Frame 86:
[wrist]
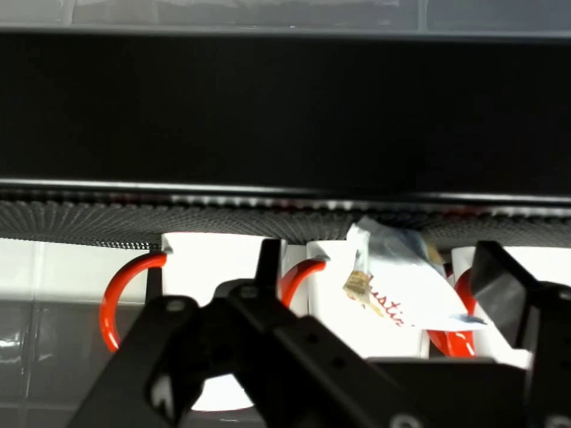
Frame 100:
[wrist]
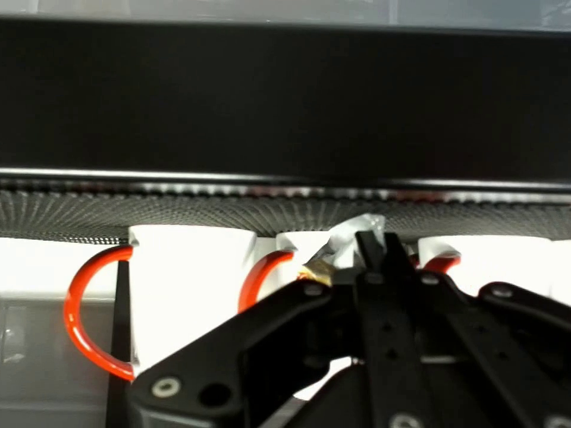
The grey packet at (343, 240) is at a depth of 16.7 cm.
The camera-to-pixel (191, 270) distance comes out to 27.7 cm.
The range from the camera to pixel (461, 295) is 12.1 cm.
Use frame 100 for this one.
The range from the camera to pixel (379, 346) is 9.0 cm.
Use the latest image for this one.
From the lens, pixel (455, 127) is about 12.6 cm away.
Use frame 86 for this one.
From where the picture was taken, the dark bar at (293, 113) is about 12.7 cm away.
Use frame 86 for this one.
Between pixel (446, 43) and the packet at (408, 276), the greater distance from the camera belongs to the packet at (408, 276).
